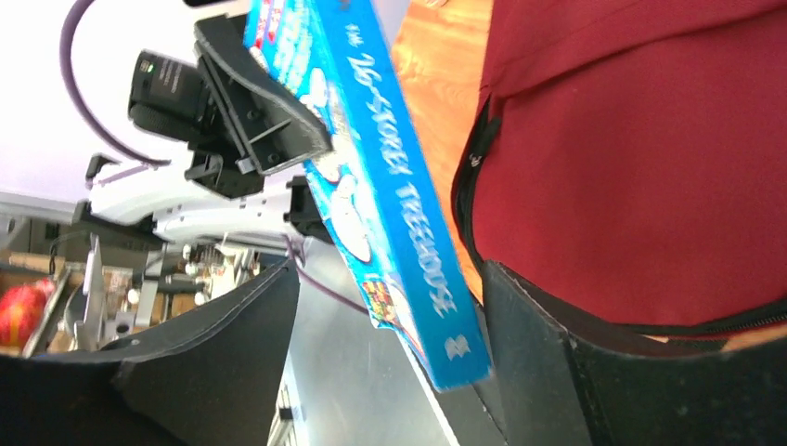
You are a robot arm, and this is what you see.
1. Sideways move to line up with the bag @ 631,158, please. Measure in centimeters. Use a full sentence.
The lateral offset of the bag @ 631,158 from the gripper fingertips is 15 centimeters to the right.
2. Depth estimate for the bag @ 631,158, please. Measure in centimeters. Use a full sentence.
The estimated depth of the bag @ 631,158 from the camera is 23 centimeters.
